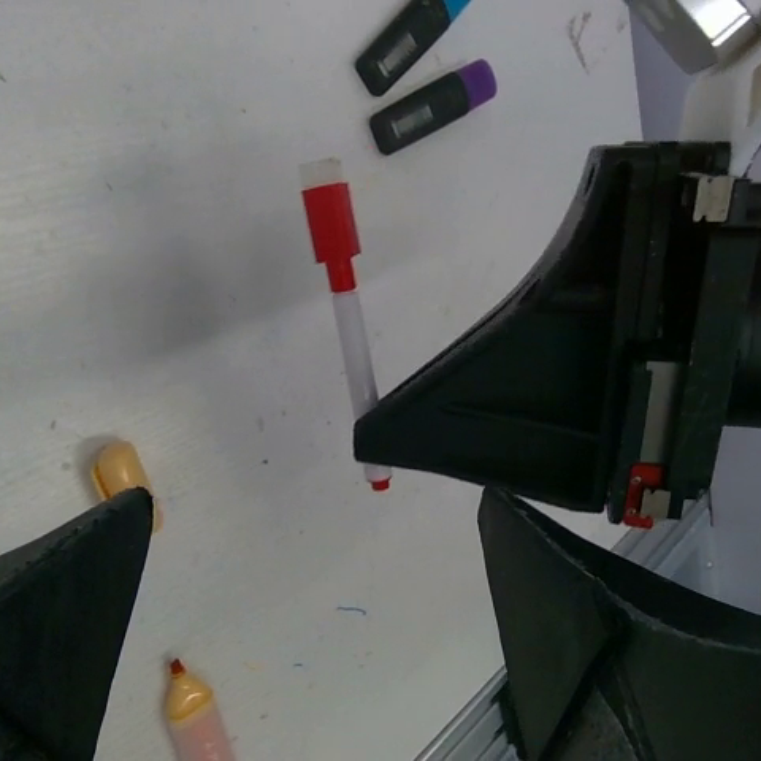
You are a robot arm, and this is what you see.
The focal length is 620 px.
> If I wanted my jaws lined up with the purple cap, how far would I slide sideways?
9 cm right
> How far forward of the tool tip is the purple cap, along the tool axis?
32 cm
> Is the fingertip distance to the pen at [325, 189] shorter than 6 cm? Reply YES or NO.
NO
